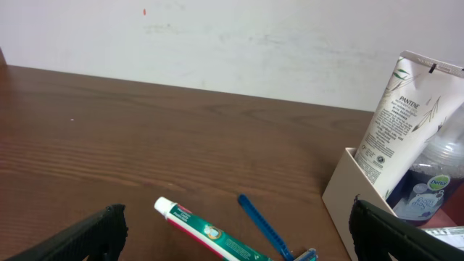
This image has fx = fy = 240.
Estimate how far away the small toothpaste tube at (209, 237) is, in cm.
24.0
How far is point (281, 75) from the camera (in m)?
0.59
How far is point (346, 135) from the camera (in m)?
0.51
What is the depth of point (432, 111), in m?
0.21
